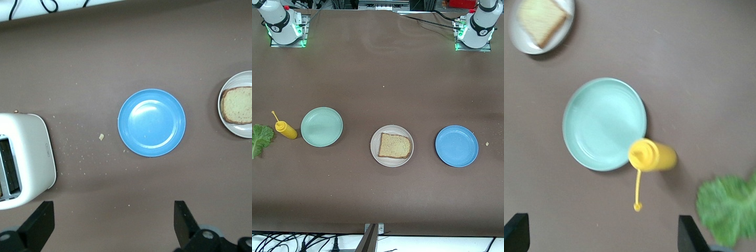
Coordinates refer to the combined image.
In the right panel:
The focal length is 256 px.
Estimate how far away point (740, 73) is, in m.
0.47
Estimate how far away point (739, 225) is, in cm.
42.7
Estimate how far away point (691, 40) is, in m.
0.51
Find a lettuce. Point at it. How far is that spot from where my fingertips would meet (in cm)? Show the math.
Where the fingertips would meet: pixel (606, 220), depth ≈ 16.4 cm
Lettuce: pixel (743, 203), depth ≈ 42.2 cm
Ahead = object depth − fingertip depth = 42.2 − 16.4 = 25.8 cm
Right of the fingertips ≈ 21.2 cm
Down from the fingertips ≈ 6.6 cm
Straight-line distance = √(ahead² + right² + down²) = √(25.8² + 21.2² + 6.6²) = 34.0 cm
